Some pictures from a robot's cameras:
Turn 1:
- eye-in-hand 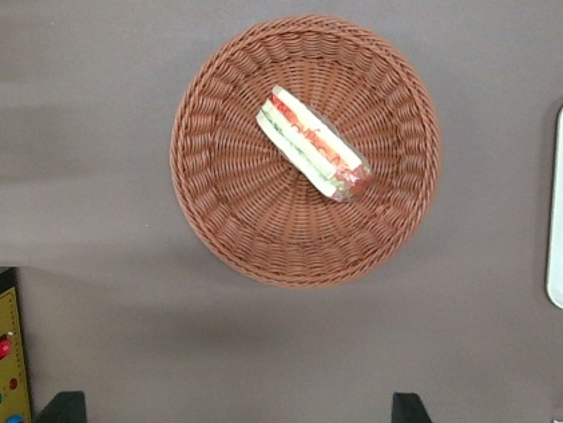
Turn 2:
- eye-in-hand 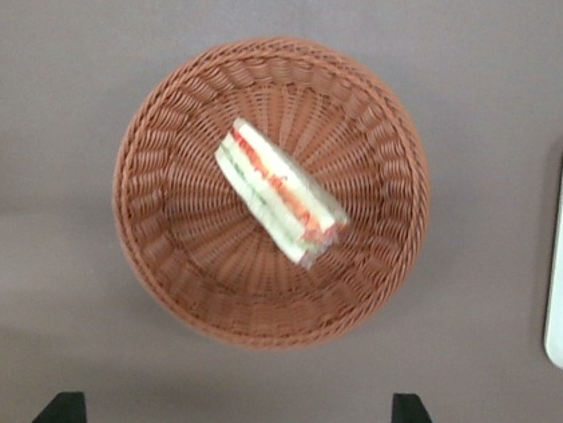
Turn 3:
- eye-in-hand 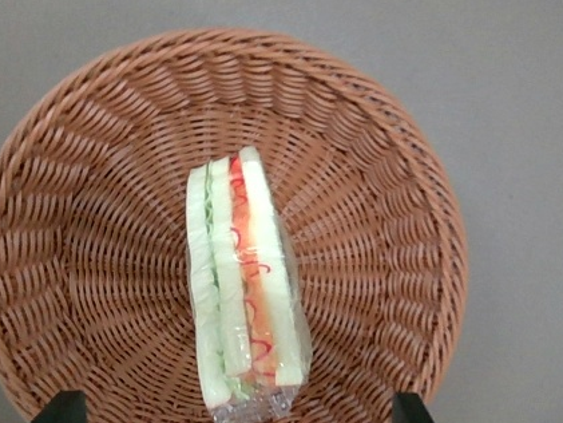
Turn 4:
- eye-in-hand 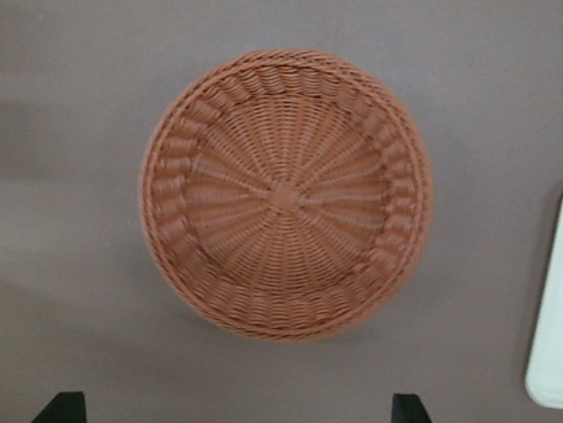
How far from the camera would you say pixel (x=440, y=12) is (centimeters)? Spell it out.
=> Fifty-five centimetres.
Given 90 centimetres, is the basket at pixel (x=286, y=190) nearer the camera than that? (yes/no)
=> Yes.
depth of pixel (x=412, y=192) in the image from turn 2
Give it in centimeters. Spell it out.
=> Forty-eight centimetres.
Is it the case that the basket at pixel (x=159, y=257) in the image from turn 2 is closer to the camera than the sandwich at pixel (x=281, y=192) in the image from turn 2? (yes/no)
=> No.
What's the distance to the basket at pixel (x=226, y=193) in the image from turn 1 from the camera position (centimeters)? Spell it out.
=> Sixty-two centimetres.
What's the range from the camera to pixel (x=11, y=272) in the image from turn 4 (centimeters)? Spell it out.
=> Sixty centimetres.
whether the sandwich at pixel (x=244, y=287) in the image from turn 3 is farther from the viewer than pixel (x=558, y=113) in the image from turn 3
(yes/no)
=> No.
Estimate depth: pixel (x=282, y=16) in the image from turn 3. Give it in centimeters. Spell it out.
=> Thirty-five centimetres.
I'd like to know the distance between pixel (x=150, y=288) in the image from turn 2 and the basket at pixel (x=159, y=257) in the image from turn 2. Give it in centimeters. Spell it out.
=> Three centimetres.
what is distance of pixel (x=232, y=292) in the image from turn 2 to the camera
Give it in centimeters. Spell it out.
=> Fifty-four centimetres.
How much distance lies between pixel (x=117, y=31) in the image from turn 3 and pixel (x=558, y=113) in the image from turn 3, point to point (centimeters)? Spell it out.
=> Thirty centimetres.
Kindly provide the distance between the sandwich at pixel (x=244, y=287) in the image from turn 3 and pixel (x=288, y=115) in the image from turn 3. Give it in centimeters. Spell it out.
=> Thirteen centimetres.
